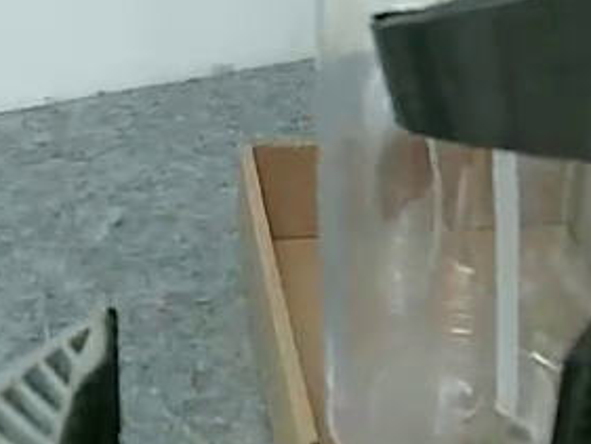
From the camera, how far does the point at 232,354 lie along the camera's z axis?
0.36 m

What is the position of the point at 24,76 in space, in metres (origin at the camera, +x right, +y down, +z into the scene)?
(-0.144, -0.077, 0.493)

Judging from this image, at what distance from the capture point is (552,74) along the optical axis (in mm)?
77

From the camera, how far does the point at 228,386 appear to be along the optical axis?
350 millimetres

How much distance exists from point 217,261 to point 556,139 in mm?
334

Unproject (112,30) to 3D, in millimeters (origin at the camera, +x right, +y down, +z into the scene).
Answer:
(-98, -103, 499)

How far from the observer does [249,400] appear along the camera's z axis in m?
0.35

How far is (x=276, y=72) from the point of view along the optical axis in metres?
0.54

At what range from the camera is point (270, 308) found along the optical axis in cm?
31.7

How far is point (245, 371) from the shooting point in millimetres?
356

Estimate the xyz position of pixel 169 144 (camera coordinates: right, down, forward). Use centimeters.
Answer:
(-6.4, -3.9, 47.8)

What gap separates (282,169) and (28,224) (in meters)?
0.12

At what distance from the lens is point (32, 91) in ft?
1.64

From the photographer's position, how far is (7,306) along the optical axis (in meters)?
0.38

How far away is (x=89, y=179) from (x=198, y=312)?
0.11m

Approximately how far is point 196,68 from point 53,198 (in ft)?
0.45
